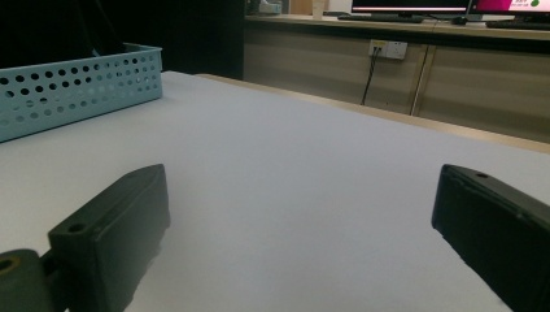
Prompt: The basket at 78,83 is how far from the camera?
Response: 383mm

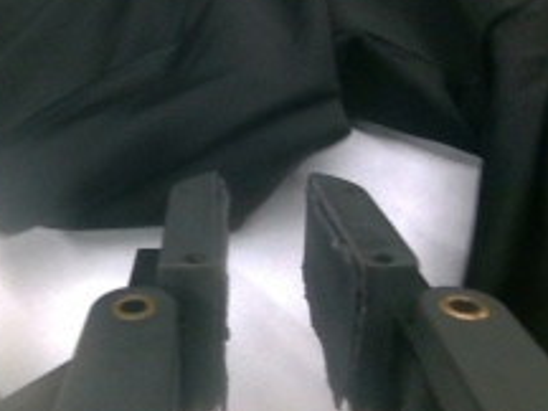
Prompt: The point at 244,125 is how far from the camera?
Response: 148mm

